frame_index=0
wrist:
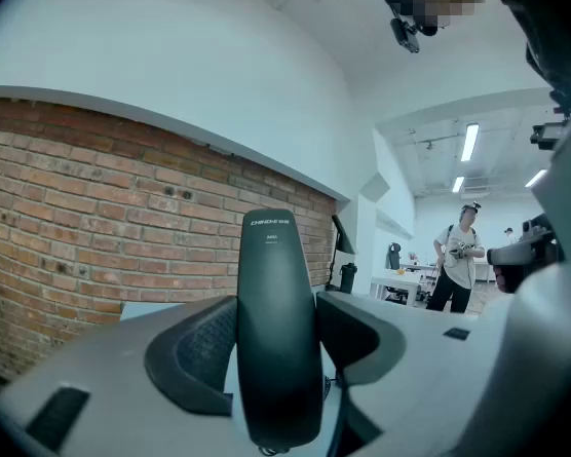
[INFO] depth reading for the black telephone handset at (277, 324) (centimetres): 8.4
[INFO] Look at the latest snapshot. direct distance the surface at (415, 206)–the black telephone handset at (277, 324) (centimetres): 482.7
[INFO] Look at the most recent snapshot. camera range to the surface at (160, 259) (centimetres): 47.7
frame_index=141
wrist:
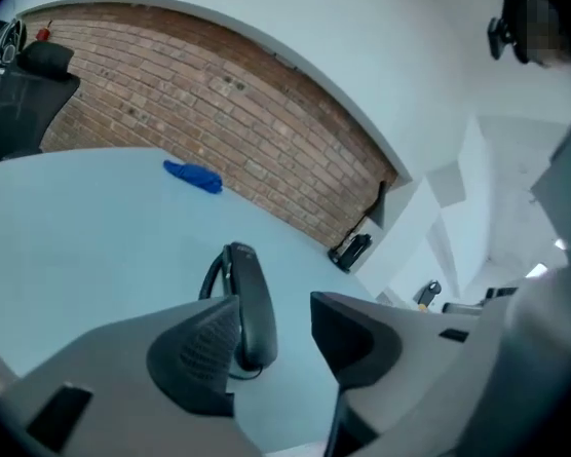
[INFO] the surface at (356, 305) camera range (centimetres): 7.1
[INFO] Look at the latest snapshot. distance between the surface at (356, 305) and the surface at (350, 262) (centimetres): 74.3
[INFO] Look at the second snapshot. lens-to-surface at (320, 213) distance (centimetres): 89.8
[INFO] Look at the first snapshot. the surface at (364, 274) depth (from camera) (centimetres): 121.5
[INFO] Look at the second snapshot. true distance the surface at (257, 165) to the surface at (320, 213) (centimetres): 44.5
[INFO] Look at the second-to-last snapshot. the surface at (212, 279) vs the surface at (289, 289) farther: surface at (212, 279)
